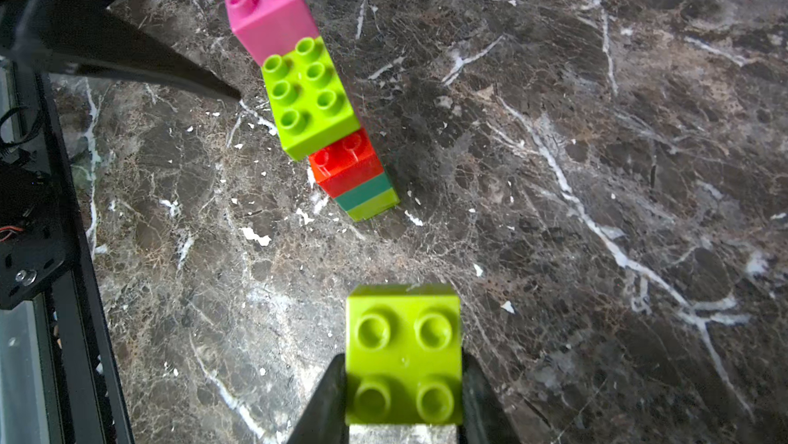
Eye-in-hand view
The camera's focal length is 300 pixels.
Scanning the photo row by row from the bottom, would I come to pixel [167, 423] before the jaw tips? Yes.
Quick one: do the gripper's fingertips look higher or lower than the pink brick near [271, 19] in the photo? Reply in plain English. The gripper's fingertips are lower in the photo.
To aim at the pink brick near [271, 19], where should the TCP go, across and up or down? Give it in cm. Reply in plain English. 5.6 centimetres left and 9.2 centimetres up in the gripper's own frame.
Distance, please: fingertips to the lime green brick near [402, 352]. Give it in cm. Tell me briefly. Close to 1.9 centimetres.
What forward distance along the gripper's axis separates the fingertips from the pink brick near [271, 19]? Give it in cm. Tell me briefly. The pink brick near [271, 19] is 8.0 centimetres ahead.
